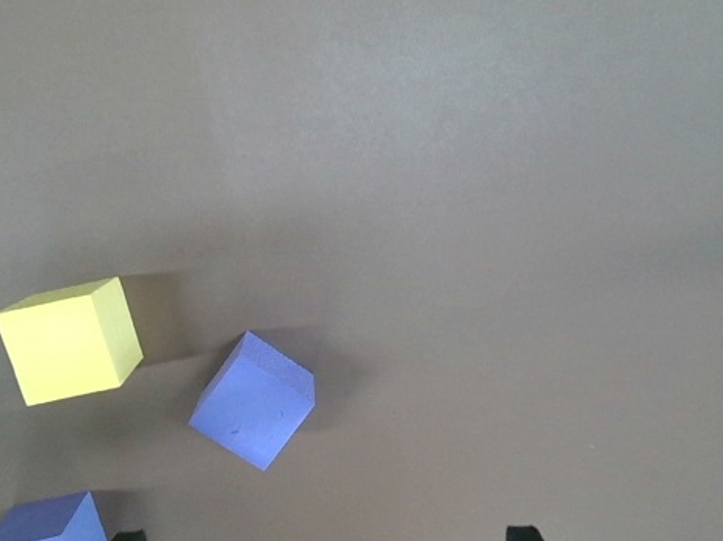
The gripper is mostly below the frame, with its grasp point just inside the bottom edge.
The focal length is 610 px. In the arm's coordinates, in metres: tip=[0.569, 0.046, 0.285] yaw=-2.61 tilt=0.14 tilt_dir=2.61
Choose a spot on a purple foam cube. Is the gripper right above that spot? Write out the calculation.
Purple foam cube: pixel (258, 397)
Where the gripper would land: (321, 306)
Error right in the picture ≈ -0.043 m
Error up in the picture ≈ -0.047 m
Picture right, in the arm's axes = (cos(yaw), sin(yaw)) = (cos(-2.61), sin(-2.61)) = (-0.862, -0.507)
Picture up, in the arm's axes = (-sin(yaw), cos(yaw)) = (0.507, -0.862)
Move = error right × picture right + error up × picture up = -0.043 × (-0.862, -0.507) + (-0.047) × (0.507, -0.862) = (0.013, 0.062) m
Target = tip + move = (0.569, 0.046) + (0.013, 0.062) = (0.582, 0.108) m
Length of the move = √(0.013² + 0.062²) = 0.063 m
Lined up (within 0.02 m)? 0.063 ≥ 0.02, so no
